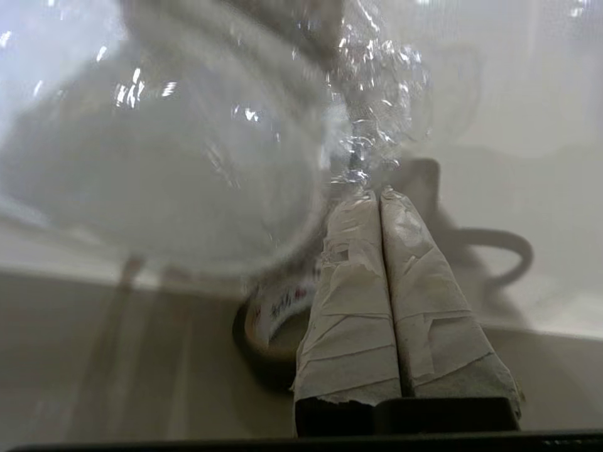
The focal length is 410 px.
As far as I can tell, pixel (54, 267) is 19.2 cm from the camera.
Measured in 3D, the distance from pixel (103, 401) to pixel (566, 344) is 20.2 cm.
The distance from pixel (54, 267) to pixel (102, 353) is 4.7 cm.
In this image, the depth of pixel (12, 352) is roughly 17.6 cm.
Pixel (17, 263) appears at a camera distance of 18.7 cm.
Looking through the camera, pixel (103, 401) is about 16.5 cm away.
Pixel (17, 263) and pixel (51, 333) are 3.5 cm apart.
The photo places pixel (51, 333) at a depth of 17.8 cm.
